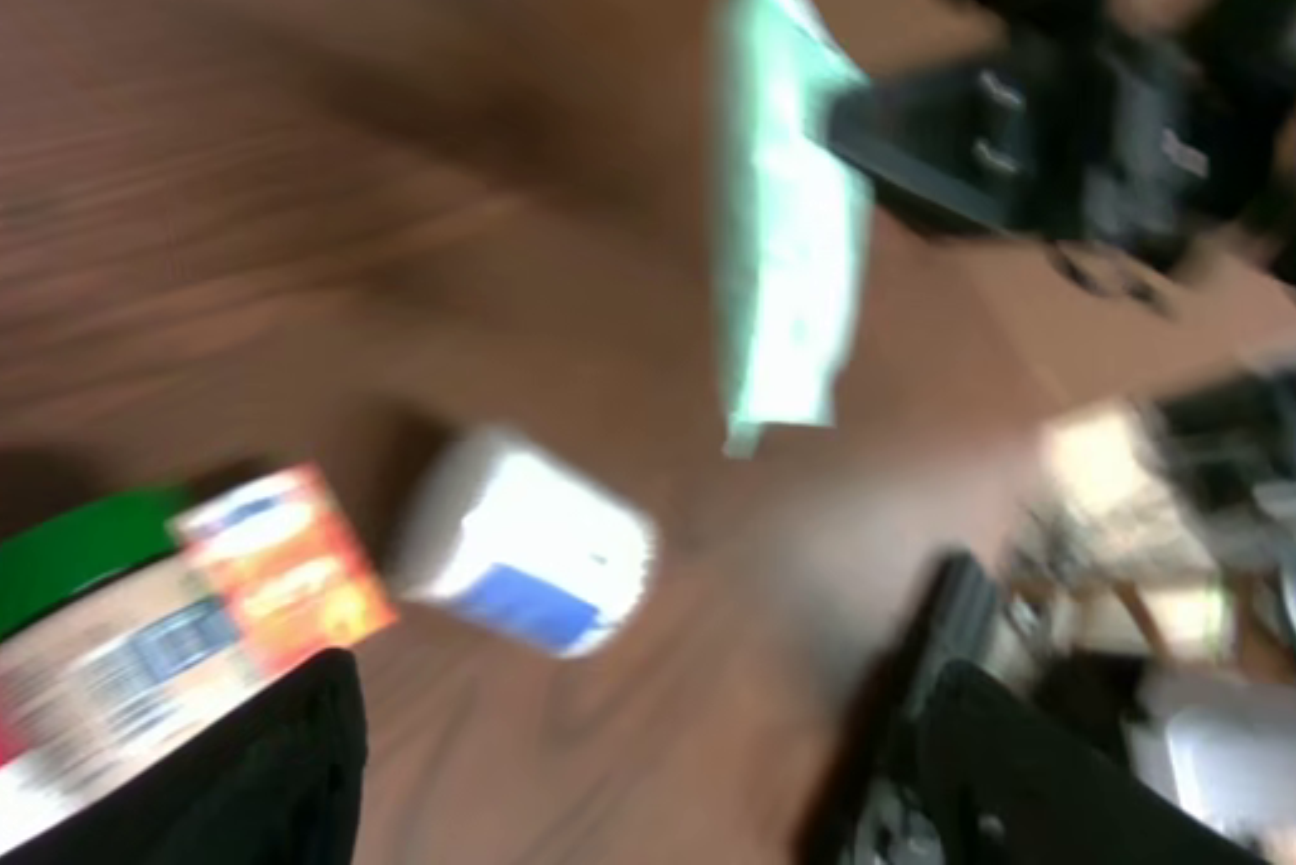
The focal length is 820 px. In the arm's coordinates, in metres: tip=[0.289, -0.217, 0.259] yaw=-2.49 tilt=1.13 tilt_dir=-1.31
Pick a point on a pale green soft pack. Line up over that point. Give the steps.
Pale green soft pack: pixel (795, 200)
Spot straight below the gripper: (153, 819)
Gap right in the image ~ 0.084 m
Gap up in the image ~ 0.160 m
Image right, in the arm's axes = (cos(yaw), sin(yaw)) = (cos(-2.49), sin(-2.49)) = (-0.795, -0.606)
Image up, in the arm's axes = (-sin(yaw), cos(yaw)) = (0.606, -0.795)
Move = gap right * image right + gap up * image up = 0.084 * (-0.795, -0.606) + 0.160 * (0.606, -0.795) = (0.030, -0.178) m
Goal = tip + move = (0.289, -0.217) + (0.030, -0.178) = (0.319, -0.395) m
Length of the move = sqrt(0.030**2 + (-0.178)**2) = 0.181 m
Already lined up (within 0.02 m)? 0.181 >= 0.02, so no
